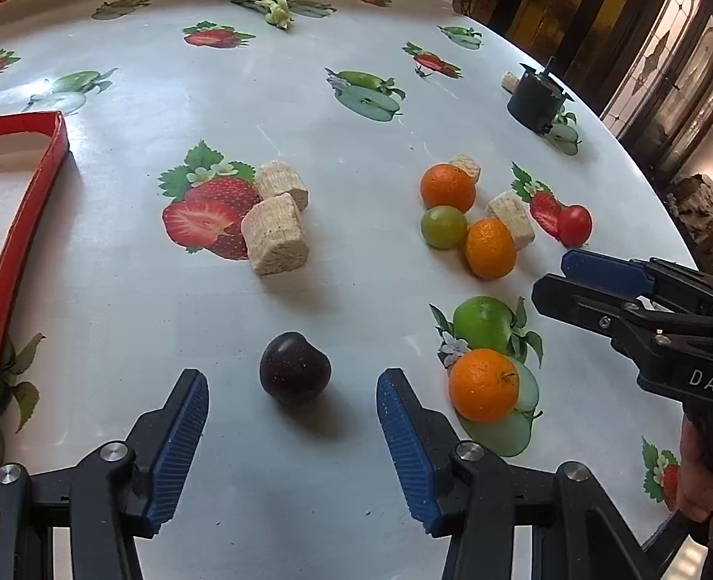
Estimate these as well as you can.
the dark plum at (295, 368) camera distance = 0.14 m
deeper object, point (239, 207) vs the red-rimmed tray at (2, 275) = point (239, 207)
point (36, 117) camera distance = 0.16 m
